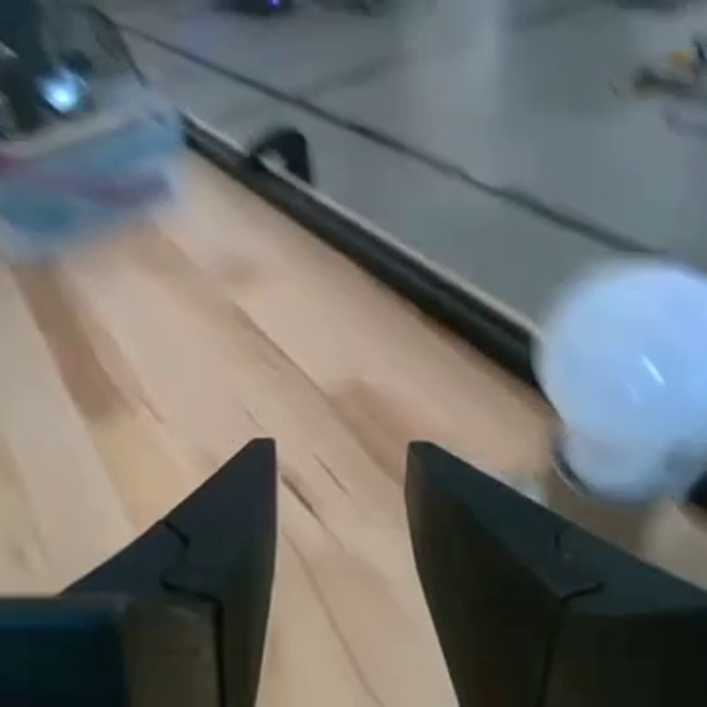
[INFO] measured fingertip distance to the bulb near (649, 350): 4.4 in
